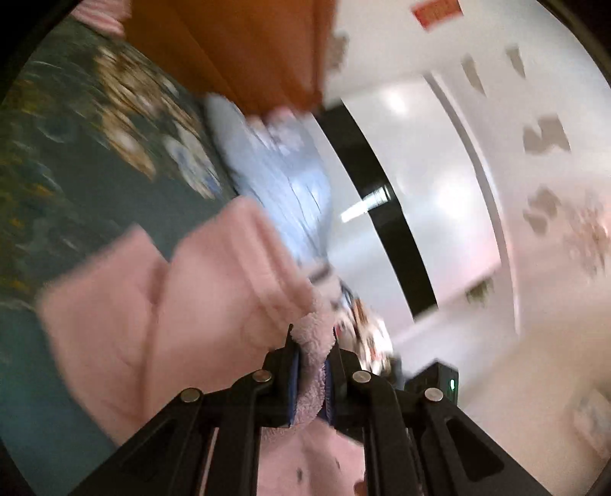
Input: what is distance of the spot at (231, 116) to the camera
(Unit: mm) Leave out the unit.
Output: 582
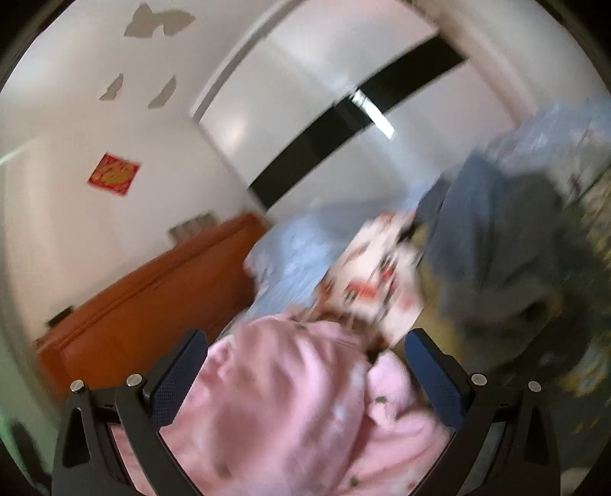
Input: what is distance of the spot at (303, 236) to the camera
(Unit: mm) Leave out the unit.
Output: 1012
